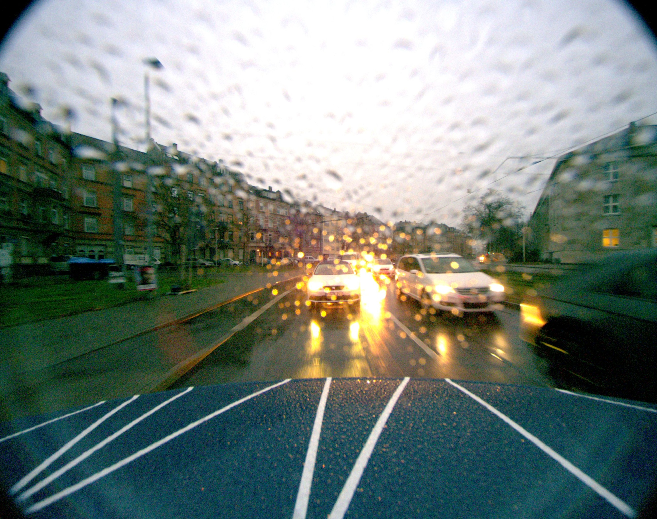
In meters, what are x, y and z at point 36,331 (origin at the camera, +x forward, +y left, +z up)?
(5.06, 6.43, -1.51)

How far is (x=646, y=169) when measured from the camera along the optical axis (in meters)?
22.9

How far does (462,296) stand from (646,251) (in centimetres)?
3358

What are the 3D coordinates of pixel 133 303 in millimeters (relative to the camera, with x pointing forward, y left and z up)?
(8031, 6815, -1452)

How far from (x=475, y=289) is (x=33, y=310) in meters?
12.9

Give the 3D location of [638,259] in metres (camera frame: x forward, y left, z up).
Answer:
(23.37, -31.26, 0.22)

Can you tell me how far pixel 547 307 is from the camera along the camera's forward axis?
2647 mm

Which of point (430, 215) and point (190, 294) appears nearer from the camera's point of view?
point (190, 294)

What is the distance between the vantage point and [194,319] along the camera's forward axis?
6651 mm

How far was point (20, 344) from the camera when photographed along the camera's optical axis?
14.3 feet

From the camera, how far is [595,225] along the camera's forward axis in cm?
2515

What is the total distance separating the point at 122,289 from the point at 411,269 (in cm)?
1313

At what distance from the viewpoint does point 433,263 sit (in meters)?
7.02

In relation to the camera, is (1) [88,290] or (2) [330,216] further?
(2) [330,216]

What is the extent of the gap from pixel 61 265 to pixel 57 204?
25.9 feet

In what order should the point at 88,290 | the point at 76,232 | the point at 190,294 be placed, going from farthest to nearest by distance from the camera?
the point at 76,232
the point at 88,290
the point at 190,294

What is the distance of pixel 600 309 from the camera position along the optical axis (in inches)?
82.8

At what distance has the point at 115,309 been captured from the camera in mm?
7055

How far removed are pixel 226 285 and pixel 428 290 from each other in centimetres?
1163

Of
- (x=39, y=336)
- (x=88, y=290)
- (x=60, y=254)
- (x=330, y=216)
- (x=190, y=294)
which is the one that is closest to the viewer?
(x=39, y=336)

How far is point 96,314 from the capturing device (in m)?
6.59

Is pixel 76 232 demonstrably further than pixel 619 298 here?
Yes

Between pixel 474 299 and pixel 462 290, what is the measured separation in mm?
318
